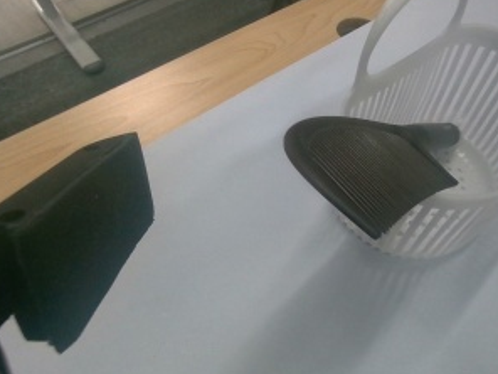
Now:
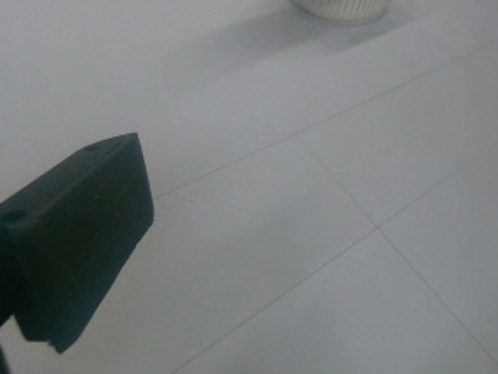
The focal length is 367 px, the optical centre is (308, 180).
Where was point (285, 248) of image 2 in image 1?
out of view
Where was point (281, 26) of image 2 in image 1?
[346, 294]
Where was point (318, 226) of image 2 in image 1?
out of view
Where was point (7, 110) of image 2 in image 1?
out of view
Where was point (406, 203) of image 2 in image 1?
out of view
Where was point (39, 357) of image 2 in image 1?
out of view
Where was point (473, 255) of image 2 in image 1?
out of view
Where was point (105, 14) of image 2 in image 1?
[75, 358]
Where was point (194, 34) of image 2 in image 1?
[217, 364]
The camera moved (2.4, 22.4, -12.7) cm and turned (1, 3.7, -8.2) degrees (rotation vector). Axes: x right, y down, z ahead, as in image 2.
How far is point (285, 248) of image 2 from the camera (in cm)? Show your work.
Same point in image 1: out of view, so can't triangulate
Estimated depth ≈ 22.3 cm
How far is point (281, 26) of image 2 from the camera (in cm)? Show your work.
Same point in image 1: (346, 294)
Lens distortion: small
Without the rotation = (346, 294) rotated by (-1, -3.7, 8.2) degrees = (305, 303)
Shift in y = 303 − 26 = 277 px
Pixels from centre = 303 − 180 = 123 px
Depth = (focal length × move down − pixels from centre × move ahead) / shift = (367 × 22.4 − 123 × (-12.7)) / 277 = (8220.8 − (-1562.1)) / 277 = 9782.9 / 277 = 35.3 cm
